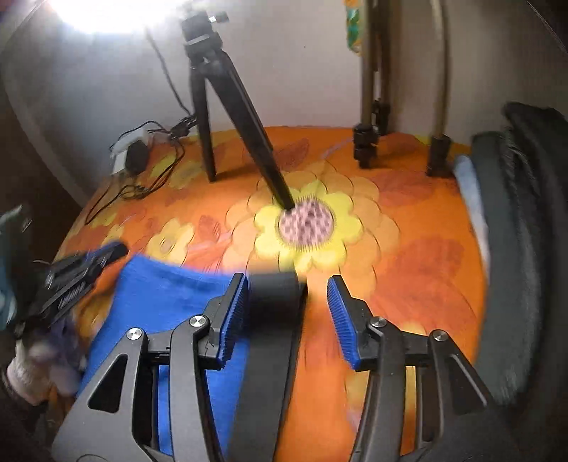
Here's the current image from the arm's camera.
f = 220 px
### From where this photo was taken, how far away is point [224, 301]? No need to be exact.
roughly 0.09 metres

### Give the depth of point [234, 206] relative to the camera. No need to be exact.
roughly 0.24 metres

### How far off is point [106, 291] from point [123, 219]? No need to be exact.
roughly 0.13 metres

### depth from camera for point [153, 146]
No need to be exact.
roughly 0.43 metres

### Tell me whether point [106, 291] is closer to the camera than point [396, 128]. (Y/N)
Y

### Give me the range from the camera to point [123, 219]. No need to be exact.
roughly 0.29 metres

### Estimate the camera's range to point [280, 395]. No need to be exact.
roughly 0.11 metres

